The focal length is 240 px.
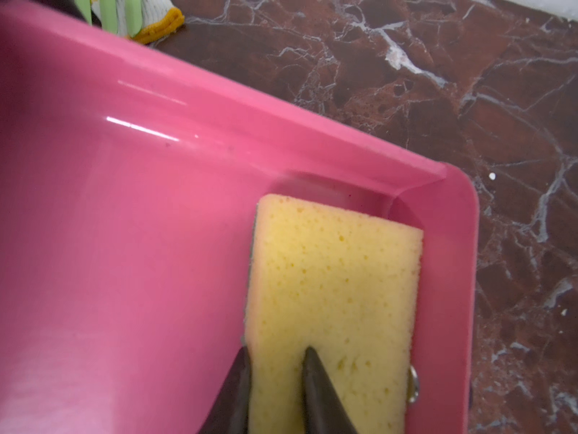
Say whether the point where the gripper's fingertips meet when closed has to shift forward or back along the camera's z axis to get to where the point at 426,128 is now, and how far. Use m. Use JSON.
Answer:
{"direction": "forward", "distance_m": 0.147}

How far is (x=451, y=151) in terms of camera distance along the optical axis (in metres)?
0.24

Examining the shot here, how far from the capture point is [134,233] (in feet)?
0.29

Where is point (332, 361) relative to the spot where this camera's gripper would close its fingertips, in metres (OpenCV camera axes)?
(0.021, -0.003, -0.006)

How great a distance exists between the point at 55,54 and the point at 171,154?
0.133 ft

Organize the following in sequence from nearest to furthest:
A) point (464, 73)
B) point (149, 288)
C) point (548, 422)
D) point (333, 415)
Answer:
point (333, 415) < point (149, 288) < point (548, 422) < point (464, 73)

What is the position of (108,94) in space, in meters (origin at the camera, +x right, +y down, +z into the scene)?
(-0.062, -0.039, 0.080)

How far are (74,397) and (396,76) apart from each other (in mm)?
312

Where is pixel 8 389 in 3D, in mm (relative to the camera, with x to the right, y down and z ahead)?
(-92, 53, 74)

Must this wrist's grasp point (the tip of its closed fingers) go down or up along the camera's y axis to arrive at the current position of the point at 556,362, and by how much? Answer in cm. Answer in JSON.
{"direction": "down", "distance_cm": 5.9}

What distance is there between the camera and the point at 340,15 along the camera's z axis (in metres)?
0.26

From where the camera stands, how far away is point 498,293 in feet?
0.71

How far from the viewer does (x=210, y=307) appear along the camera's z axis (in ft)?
0.31

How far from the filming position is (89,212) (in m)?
0.09

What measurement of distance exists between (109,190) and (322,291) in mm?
87

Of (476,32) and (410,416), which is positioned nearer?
(410,416)

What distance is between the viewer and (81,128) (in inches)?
3.35

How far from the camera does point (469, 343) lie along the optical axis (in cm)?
8.8

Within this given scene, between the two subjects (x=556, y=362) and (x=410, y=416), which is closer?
(x=410, y=416)

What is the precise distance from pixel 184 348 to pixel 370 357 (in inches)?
2.82

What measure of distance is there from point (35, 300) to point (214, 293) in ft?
0.20

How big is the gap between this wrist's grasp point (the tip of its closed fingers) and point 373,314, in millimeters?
41

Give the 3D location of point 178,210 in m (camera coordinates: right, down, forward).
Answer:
(-0.044, -0.002, 0.094)

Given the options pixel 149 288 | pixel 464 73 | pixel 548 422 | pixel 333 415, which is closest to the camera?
pixel 333 415

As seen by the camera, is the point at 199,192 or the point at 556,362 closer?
the point at 199,192

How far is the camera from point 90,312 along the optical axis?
0.08 meters

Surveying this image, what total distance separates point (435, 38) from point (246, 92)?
27.8 cm
